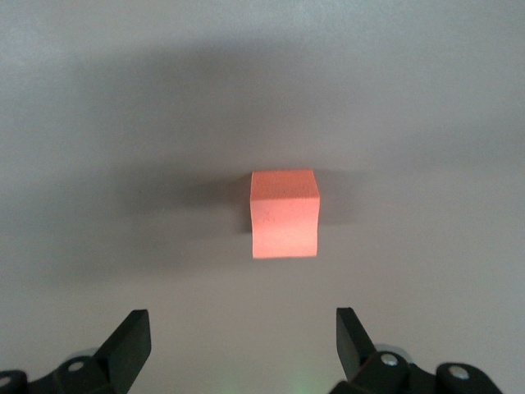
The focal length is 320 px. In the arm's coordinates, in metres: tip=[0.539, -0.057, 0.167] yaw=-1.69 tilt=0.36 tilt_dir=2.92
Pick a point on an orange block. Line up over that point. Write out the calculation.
Orange block: pixel (285, 200)
Going straight down, the gripper lands at: (255, 204)
Error right in the picture ≈ 0.025 m
Error up in the picture ≈ 0.004 m
Picture right, in the arm's axes = (cos(yaw), sin(yaw)) = (cos(-1.69), sin(-1.69)) = (-0.119, -0.993)
Picture up, in the arm's axes = (-sin(yaw), cos(yaw)) = (0.993, -0.119)
Move = error right × picture right + error up × picture up = 0.025 × (-0.119, -0.993) + 0.004 × (0.993, -0.119) = (0.001, -0.025) m
Goal = tip + move = (0.539, -0.057) + (0.001, -0.025) = (0.540, -0.082) m
Length of the move = √(0.001² + (-0.025)²) = 0.025 m
Already lined up (within 0.02 m)? 0.025 ≥ 0.02, so no
